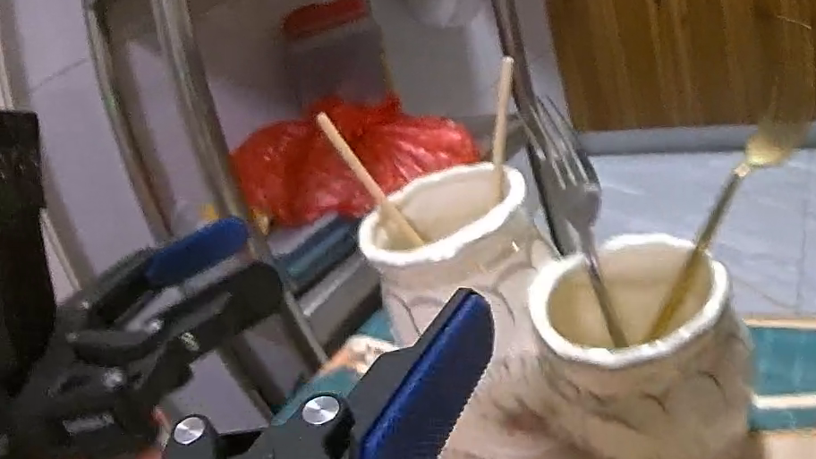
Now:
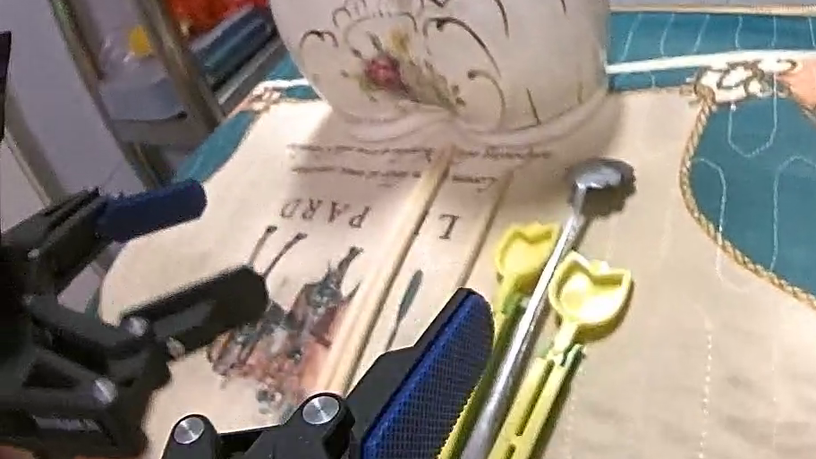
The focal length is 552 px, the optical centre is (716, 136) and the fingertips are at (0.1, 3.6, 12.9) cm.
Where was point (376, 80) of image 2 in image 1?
[518, 425]
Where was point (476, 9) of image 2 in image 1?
[639, 409]
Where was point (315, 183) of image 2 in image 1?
out of view
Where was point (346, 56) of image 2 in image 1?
[488, 407]
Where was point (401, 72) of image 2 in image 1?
[548, 428]
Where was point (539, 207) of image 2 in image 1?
out of view
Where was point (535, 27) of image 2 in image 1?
[694, 415]
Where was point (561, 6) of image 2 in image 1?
[720, 396]
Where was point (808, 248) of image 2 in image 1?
out of view
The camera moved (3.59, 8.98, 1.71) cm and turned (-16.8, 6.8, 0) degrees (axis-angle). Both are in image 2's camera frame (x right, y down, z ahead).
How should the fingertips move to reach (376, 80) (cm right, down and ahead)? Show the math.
In image 1: (518, 425)
Lens distortion: too large to triangulate
Depth by eye ~ 21.2 cm
Right of the camera ~ -15.2 cm
Down from the camera ~ -2.5 cm
From the fingertips = (right, down, depth) - fingertips = (-15.2, -2.5, 21.2) - (0.1, 3.6, 12.9) = (-15.3, -6.1, 8.3) cm
Is that point where the fingertips would close? no
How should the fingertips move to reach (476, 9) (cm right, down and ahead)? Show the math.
In image 1: (639, 409)
Lens distortion: too large to triangulate
Depth by eye ~ 18.1 cm
Right of the camera ~ -8.6 cm
Down from the camera ~ -4.6 cm
From the fingertips = (right, down, depth) - fingertips = (-8.6, -4.6, 18.1) - (0.1, 3.6, 12.9) = (-8.7, -8.2, 5.2) cm
Is that point where the fingertips would close? no
